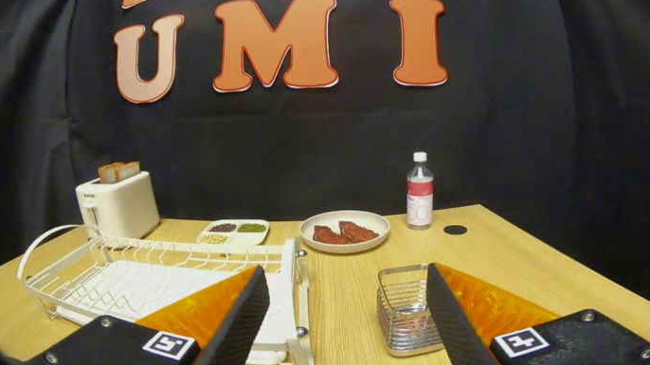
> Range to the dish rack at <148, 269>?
0.472 m
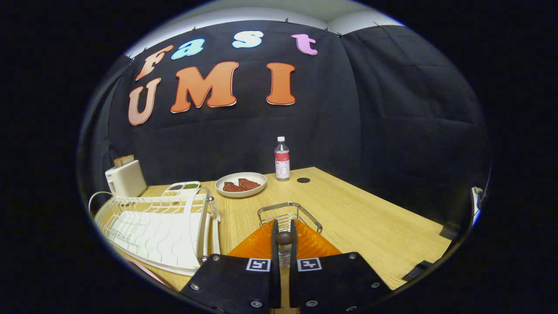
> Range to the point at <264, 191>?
0.481 m
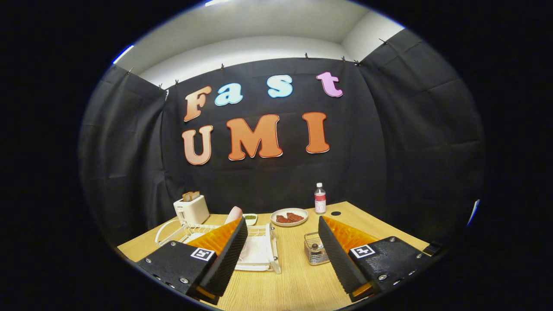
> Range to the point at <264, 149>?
0.863 m
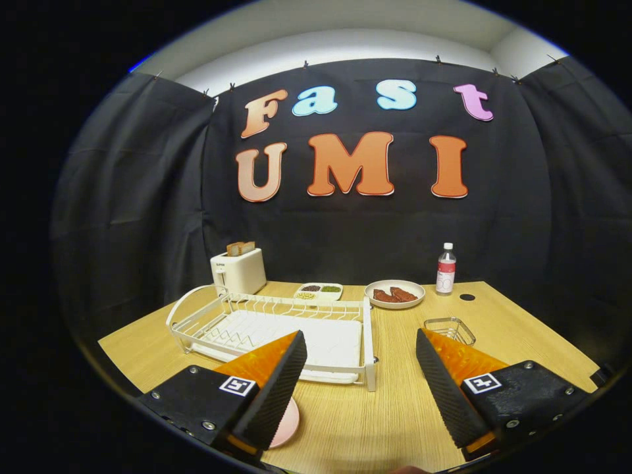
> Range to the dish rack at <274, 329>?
0.455 m
